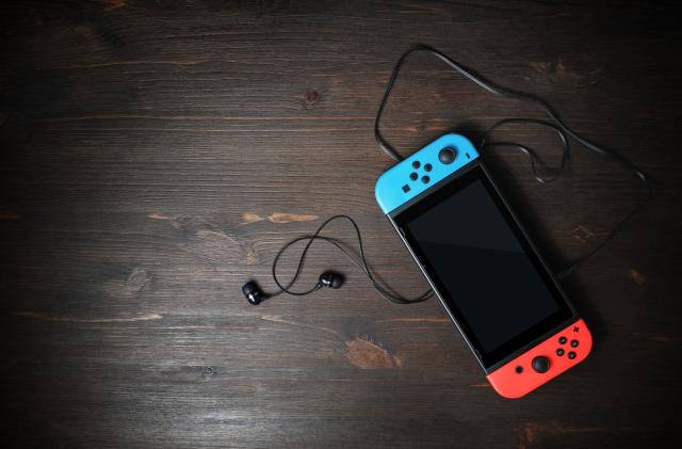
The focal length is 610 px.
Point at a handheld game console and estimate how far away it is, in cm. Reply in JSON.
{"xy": [482, 267], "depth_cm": 54.4}
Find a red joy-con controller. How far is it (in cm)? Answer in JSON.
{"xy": [542, 362], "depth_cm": 54.4}
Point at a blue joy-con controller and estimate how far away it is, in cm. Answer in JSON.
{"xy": [423, 171], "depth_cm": 55.0}
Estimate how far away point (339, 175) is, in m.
0.569
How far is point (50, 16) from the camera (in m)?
0.585
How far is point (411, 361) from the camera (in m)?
0.571
